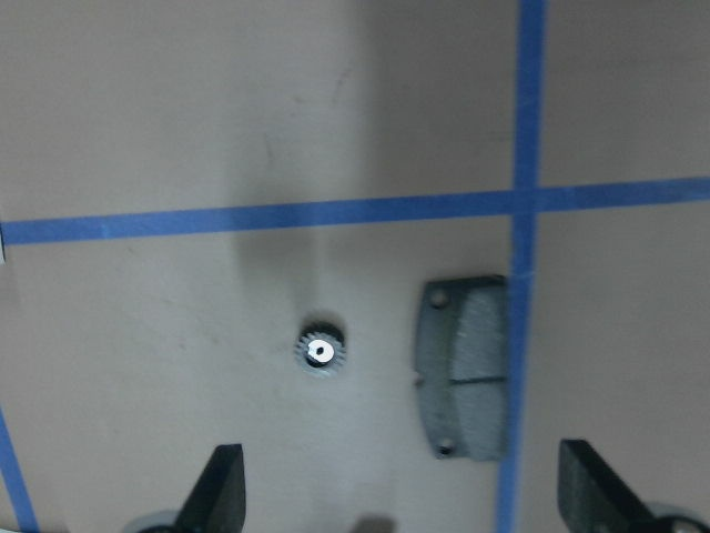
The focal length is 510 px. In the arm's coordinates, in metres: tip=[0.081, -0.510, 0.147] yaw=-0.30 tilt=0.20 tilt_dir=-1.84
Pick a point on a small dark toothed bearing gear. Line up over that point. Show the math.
Small dark toothed bearing gear: at (322, 343)
Where the gripper would land: (383, 337)
Error right in the image ≈ -0.029 m
Error up in the image ≈ -0.003 m
Image right, in the arm's axes = (cos(yaw), sin(yaw)) = (cos(-0.30), sin(-0.30)) = (0.955, -0.296)
Image up, in the arm's axes = (-sin(yaw), cos(yaw)) = (0.296, 0.955)
Move = error right × image right + error up × image up = -0.029 × (0.955, -0.296) + (-0.003) × (0.296, 0.955) = (-0.029, 0.006) m
New position = tip + move = (0.081, -0.510) + (-0.029, 0.006) = (0.052, -0.504) m
Distance to move = √((-0.029)² + 0.006²) = 0.030 m
Already lined up (within 0.02 m)? 0.030 ≥ 0.02, so no
